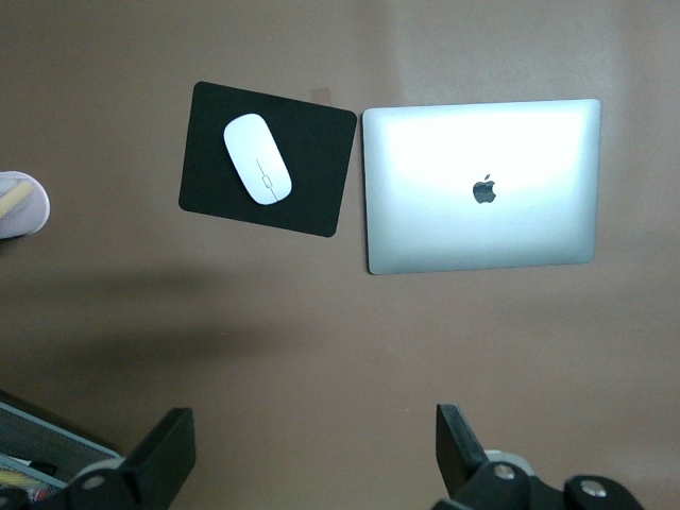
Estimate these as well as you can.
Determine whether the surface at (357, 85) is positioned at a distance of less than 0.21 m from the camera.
no

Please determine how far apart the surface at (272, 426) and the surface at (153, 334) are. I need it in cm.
21.0 cm

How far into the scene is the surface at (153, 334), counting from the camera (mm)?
559 mm

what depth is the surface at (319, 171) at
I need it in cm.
52.7 cm

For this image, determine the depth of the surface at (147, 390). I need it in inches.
22.5 in

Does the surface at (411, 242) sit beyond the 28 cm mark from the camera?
yes

